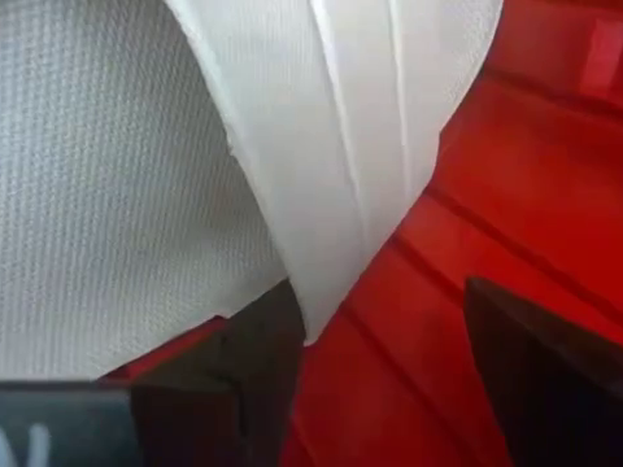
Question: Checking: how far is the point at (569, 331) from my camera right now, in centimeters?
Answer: 7.3 centimetres

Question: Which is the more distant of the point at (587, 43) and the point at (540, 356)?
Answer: The point at (587, 43)

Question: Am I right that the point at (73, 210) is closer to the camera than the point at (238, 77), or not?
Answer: No

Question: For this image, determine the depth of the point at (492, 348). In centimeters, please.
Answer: 8.9 centimetres

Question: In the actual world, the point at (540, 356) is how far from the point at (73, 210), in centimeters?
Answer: 10.6 centimetres

